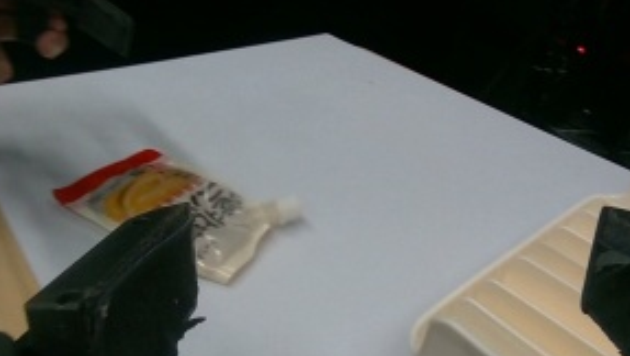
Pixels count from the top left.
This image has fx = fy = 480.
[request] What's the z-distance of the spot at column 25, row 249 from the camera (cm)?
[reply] 32.5
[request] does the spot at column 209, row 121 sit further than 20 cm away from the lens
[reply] yes
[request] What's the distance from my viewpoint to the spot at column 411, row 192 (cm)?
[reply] 41.0
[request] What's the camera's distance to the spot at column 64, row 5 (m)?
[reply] 0.318
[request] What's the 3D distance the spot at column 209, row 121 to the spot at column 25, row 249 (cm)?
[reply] 21.7
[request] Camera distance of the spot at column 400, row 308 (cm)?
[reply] 29.6
